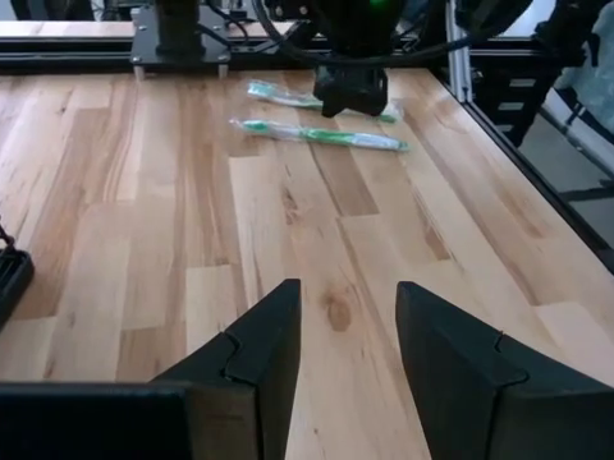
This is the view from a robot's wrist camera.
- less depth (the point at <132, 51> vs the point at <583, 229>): The point at <583, 229>.
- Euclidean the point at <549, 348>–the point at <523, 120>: 55.2 cm.
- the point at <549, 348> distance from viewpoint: 29.9 cm.
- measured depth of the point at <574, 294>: 33.7 cm.
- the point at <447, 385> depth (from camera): 7.4 cm.
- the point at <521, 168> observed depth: 46.2 cm.
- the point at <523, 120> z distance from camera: 72.8 cm.
